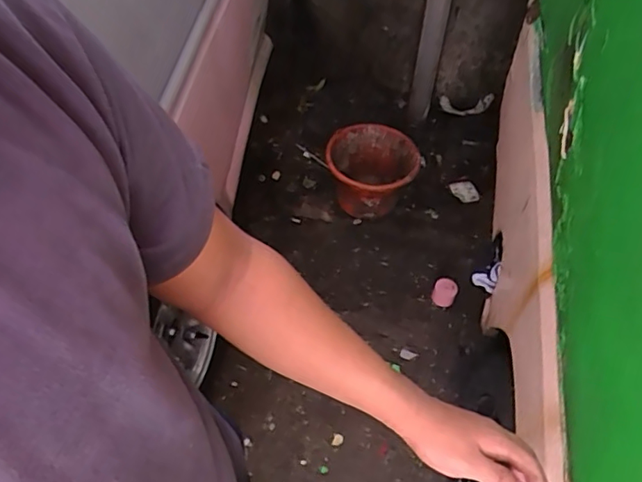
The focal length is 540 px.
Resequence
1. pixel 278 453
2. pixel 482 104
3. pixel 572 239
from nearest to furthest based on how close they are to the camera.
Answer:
1. pixel 572 239
2. pixel 278 453
3. pixel 482 104

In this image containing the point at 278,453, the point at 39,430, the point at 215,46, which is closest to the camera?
the point at 39,430

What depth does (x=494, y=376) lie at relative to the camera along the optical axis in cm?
130.0

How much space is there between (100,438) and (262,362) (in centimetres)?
24.0

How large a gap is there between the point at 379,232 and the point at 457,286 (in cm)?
28.3

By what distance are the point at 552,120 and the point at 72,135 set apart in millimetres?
679

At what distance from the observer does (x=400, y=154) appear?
1.627m

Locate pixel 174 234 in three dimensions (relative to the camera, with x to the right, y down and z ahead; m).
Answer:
(-0.092, -0.004, 0.333)

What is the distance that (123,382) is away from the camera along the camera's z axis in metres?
0.245

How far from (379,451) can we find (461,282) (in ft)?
1.646

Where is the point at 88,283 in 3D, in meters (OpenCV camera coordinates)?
(-0.098, 0.018, 0.224)

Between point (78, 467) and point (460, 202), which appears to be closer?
point (78, 467)

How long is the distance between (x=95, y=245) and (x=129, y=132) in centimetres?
6.9

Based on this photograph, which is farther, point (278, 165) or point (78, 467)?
point (278, 165)

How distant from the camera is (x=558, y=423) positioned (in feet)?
1.949

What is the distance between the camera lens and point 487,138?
1.540m

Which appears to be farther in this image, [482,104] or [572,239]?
[482,104]

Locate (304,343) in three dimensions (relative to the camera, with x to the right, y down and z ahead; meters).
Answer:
(-0.014, 0.088, 0.458)

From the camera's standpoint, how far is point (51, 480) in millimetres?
215

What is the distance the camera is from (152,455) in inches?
10.97

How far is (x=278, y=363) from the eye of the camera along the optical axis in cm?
47.0

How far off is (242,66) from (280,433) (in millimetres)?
873

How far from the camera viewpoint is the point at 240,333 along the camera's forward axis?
452 mm
